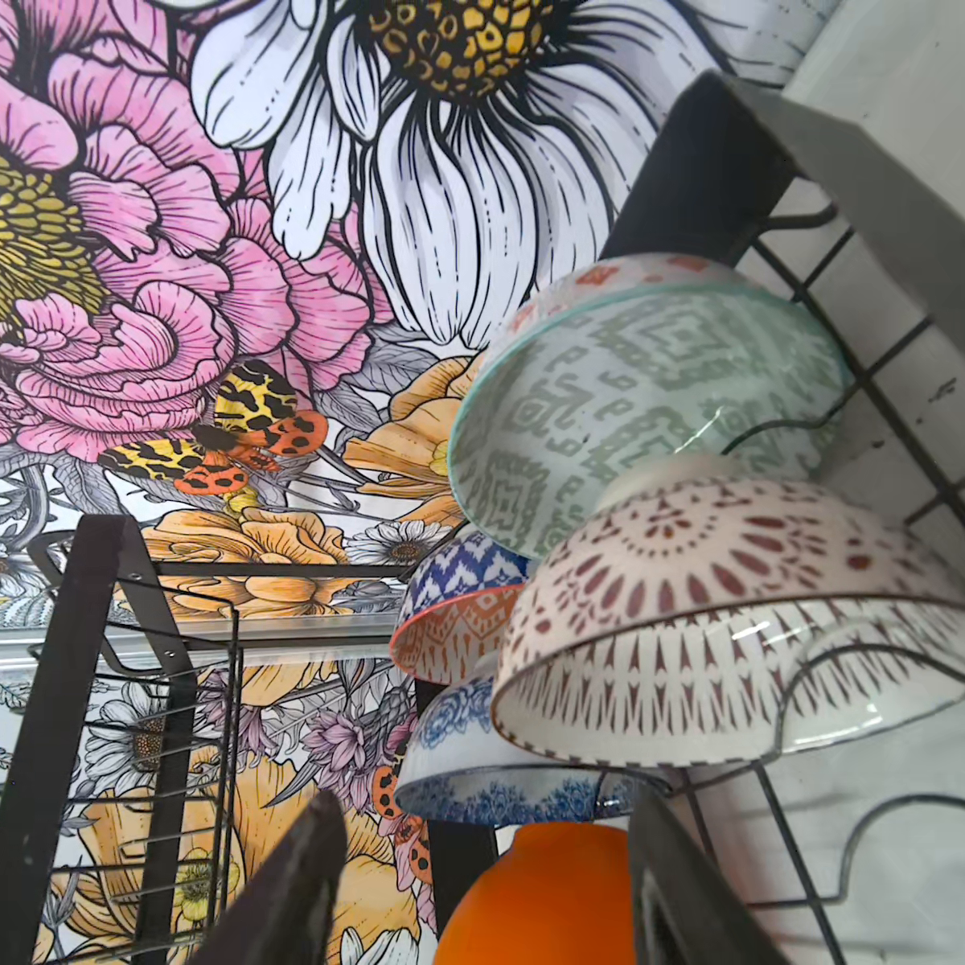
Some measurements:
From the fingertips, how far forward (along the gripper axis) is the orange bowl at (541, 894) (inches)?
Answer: 1.9 in
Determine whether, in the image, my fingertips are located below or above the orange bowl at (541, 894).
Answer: above
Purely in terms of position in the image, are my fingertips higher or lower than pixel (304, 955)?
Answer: higher
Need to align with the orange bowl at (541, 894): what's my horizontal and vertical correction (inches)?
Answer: 0.7 in right, then 4.2 in down
